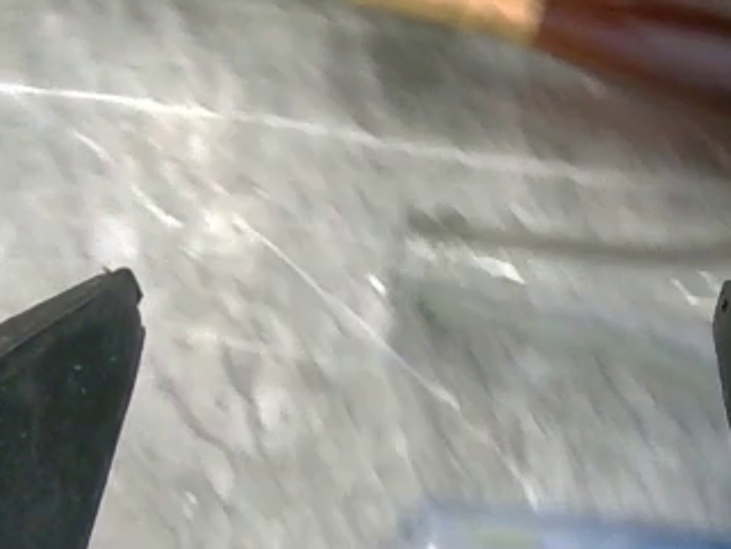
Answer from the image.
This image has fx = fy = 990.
> How far away does the point at column 513, row 404 sit from the point where this was shot, in centimeters? Tell me briefly.
33 cm.
> Is the gap between the camera and the point at column 46, row 538 smaller than 6 cm? Return a boolean.
false
> What's the z-distance of the point at column 656, row 445 from the camera, in centimeters? Tell me briefly.
Estimated at 33 cm.
> Guess how far the point at column 467, row 363 is from the lens. Use centimeters. Tell me briefly.
Estimated at 33 cm.
